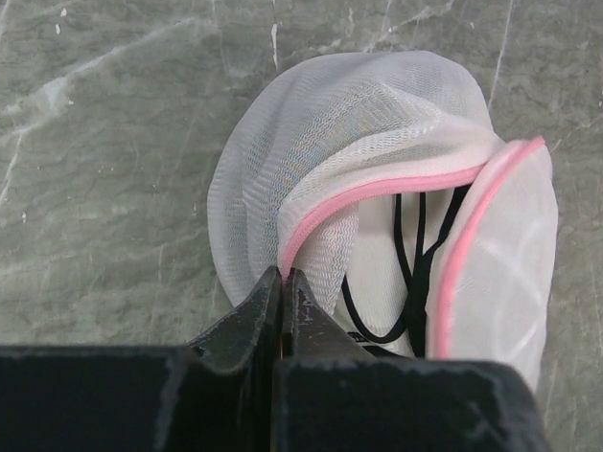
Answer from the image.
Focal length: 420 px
From the lens, the point at (534,303) is about 18.0 cm away.
Between the point at (281,127) and the point at (96,47), the one that comes first in depth is the point at (281,127).
Seen from the camera, of the point at (46,192) and the point at (371,45) the further one is the point at (371,45).
The depth of the point at (573,128) exceeds that of the point at (381,331) by 18.2 cm.
